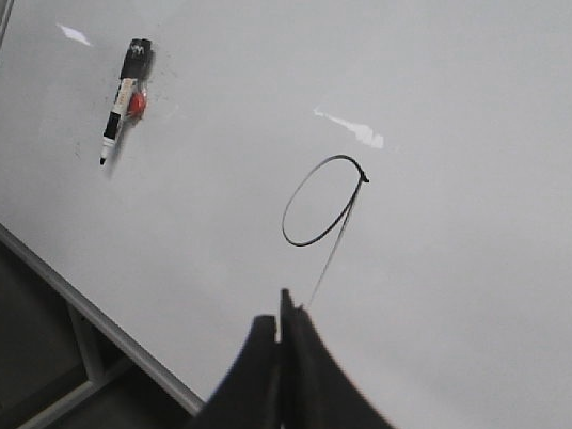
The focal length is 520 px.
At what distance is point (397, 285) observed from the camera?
0.396m

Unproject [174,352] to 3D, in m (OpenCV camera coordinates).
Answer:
(-0.111, 0.137, 0.522)

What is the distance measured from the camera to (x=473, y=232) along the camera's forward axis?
1.203ft

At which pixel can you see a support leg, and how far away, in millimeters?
[43, 419], 1195 millimeters

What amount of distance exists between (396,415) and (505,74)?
0.829 ft

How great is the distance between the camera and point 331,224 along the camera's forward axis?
432mm

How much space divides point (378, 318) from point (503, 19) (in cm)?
22.9

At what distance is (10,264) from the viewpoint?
1.003m

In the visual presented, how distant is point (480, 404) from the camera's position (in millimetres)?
356

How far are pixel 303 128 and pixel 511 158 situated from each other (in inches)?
6.69

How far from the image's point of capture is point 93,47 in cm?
62.4

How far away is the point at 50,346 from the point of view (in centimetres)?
115.8

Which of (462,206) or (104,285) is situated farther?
(104,285)

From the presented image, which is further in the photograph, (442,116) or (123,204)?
(123,204)

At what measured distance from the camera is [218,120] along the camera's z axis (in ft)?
1.665

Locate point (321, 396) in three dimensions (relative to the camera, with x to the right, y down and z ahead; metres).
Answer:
(0.005, 0.027, 0.080)

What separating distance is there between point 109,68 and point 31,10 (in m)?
0.204

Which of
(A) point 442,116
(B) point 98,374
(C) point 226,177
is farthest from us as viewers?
(B) point 98,374
